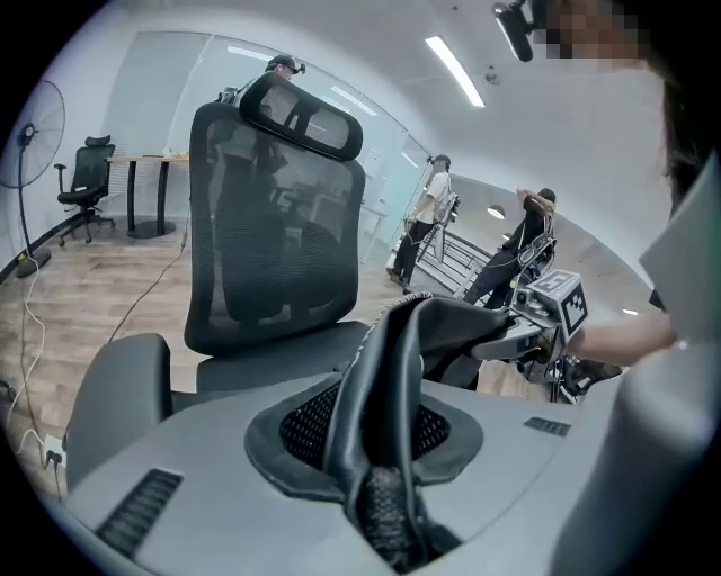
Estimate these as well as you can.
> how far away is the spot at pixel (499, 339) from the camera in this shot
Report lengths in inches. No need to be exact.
6 inches
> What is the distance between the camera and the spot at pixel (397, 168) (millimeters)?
2818 millimeters
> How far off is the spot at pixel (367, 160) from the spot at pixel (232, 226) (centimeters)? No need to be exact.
300 centimeters
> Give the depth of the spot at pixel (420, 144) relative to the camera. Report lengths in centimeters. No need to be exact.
270 centimeters
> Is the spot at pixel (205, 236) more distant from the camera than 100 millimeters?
yes
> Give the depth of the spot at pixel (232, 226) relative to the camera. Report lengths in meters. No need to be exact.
0.29 meters
